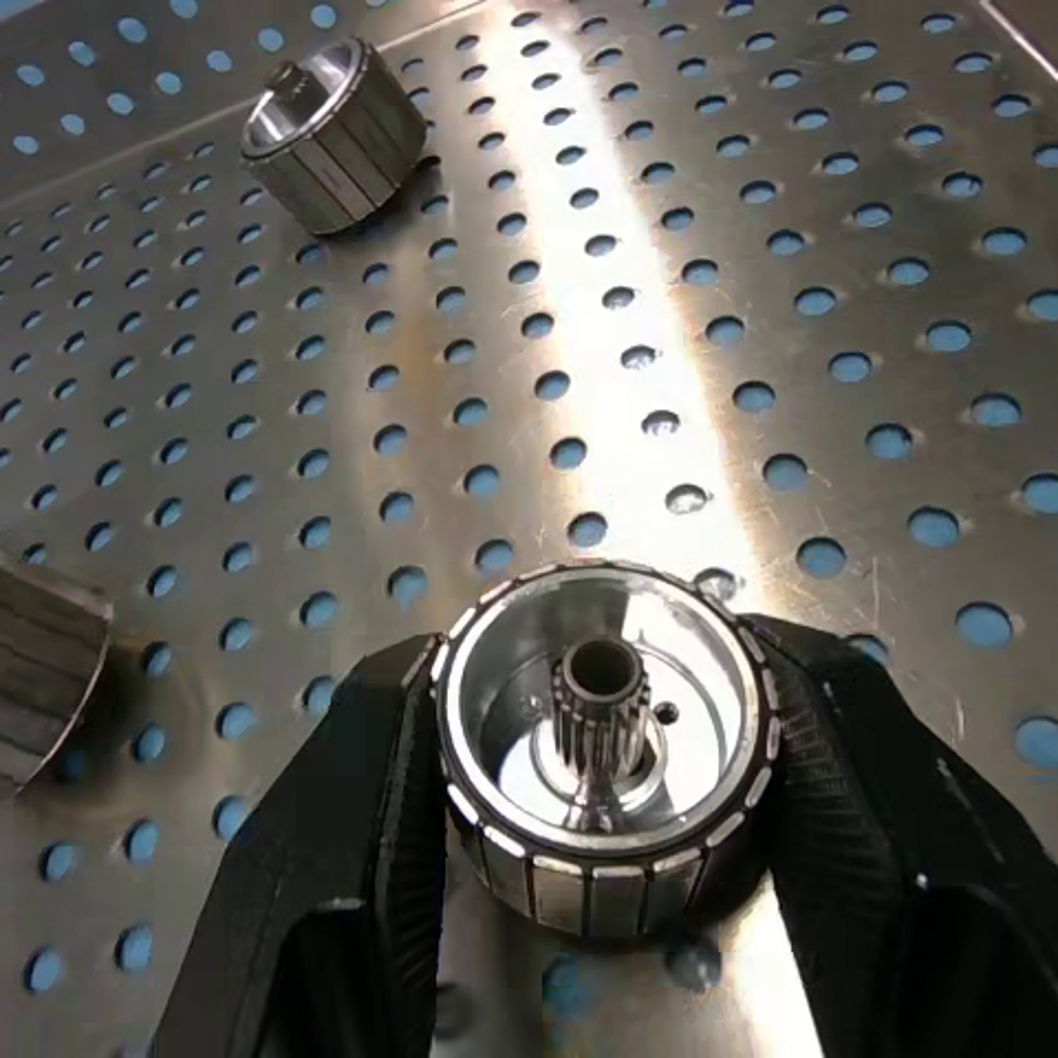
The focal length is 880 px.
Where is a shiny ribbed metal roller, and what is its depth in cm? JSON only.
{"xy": [333, 133], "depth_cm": 18.6}
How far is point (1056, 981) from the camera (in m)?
0.057
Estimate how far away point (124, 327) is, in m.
0.212
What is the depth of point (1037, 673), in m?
0.107
